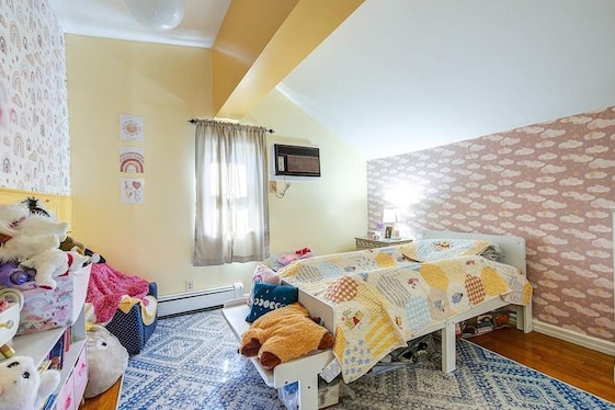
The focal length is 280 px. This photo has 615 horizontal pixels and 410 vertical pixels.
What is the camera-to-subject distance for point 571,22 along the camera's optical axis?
5.53ft

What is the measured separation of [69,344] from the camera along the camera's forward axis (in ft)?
4.62

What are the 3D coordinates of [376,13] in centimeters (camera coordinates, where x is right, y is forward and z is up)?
(50, 205, 139)

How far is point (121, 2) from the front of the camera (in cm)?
224

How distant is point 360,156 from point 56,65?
344 centimetres

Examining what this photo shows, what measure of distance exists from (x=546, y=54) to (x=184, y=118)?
3.13 meters

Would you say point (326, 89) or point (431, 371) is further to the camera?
point (326, 89)

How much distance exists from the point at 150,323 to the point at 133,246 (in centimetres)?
85

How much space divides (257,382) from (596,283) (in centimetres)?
260

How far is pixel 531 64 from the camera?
1.99 meters

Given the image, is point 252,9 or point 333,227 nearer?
point 252,9

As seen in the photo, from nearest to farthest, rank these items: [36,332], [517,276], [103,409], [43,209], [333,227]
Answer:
1. [36,332]
2. [43,209]
3. [103,409]
4. [517,276]
5. [333,227]

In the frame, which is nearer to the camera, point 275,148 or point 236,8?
point 236,8

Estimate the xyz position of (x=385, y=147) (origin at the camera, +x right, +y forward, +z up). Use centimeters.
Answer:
(102, 369, 76)

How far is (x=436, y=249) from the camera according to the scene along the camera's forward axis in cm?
273

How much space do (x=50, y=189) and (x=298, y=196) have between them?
244 centimetres

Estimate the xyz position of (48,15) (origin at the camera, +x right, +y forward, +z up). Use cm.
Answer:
(-193, 204, 141)

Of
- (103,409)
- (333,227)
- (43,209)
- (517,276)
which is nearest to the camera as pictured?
(43,209)

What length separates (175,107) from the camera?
9.69ft

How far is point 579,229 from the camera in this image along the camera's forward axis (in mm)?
2217

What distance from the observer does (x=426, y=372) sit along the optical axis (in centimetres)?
187

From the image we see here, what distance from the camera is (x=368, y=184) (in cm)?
418

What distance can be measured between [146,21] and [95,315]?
204cm
